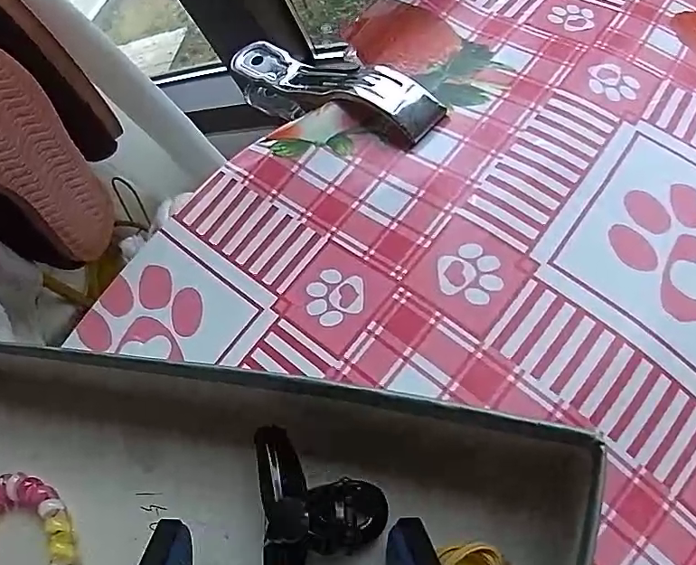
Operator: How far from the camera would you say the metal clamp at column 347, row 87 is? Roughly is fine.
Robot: 20 cm
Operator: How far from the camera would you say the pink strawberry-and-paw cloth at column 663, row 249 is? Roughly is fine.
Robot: 15 cm
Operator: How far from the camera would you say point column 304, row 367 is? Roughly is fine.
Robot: 16 cm
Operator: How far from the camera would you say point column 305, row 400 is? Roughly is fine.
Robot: 12 cm
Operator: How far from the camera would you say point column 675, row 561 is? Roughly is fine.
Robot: 11 cm
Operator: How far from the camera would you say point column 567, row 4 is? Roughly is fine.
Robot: 20 cm
